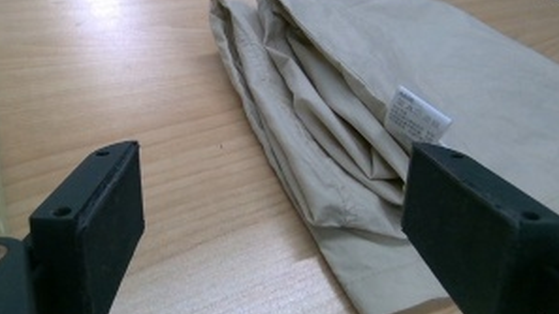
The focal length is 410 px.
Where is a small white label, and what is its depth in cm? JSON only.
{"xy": [416, 123], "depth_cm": 17.0}
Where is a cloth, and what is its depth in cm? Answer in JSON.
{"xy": [322, 49], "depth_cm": 21.7}
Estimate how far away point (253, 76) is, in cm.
22.6
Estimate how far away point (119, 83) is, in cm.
24.4
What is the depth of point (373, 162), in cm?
18.6
